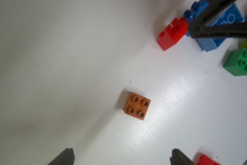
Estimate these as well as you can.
Input: Estimate how far the orange square lego brick seen at (137, 106) sits to the left or right of the gripper tips.
a: 0.9 inches to the right
b: 0.9 inches to the left
Output: a
